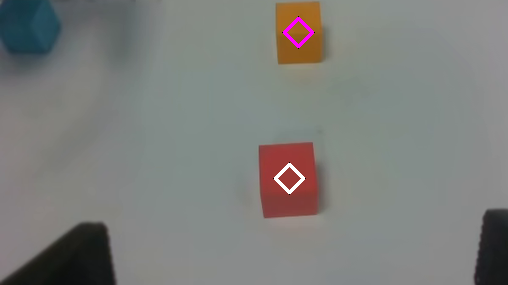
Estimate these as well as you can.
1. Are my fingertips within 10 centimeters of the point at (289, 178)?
No.
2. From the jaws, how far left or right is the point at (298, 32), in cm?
right: 2.9
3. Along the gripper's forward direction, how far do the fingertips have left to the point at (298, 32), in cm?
32.0
